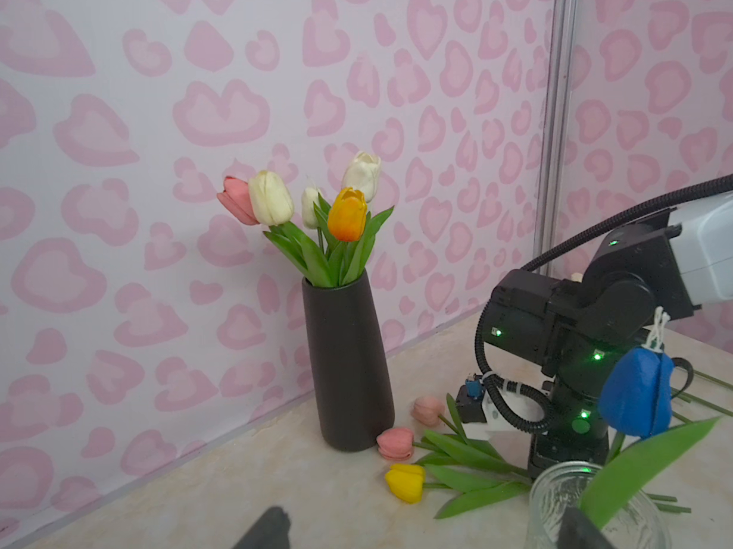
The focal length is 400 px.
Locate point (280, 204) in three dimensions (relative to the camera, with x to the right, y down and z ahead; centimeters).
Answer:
(-7.2, -5.6, 36.6)

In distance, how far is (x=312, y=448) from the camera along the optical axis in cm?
51.6

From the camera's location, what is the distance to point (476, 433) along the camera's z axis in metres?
0.380

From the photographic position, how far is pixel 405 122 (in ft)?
1.994

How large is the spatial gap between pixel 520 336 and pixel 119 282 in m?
0.426

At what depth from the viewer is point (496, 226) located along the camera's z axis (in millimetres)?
773

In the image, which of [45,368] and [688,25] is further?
[688,25]

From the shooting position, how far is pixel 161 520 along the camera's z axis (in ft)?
1.501

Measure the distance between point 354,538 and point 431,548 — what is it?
3.15 inches

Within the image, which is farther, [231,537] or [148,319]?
[148,319]

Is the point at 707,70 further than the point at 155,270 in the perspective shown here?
Yes

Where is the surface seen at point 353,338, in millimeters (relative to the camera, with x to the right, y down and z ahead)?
(-11, 67, 441)

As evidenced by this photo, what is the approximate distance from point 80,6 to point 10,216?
0.190 m

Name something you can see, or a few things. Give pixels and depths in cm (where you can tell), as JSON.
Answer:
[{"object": "black vase", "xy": [348, 364], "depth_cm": 45.0}, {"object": "clear glass vase", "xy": [641, 539]}]

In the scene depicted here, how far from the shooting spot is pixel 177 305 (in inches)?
20.14

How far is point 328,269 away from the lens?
0.416m

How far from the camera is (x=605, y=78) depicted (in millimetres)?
679

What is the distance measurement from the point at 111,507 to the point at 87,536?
0.034m
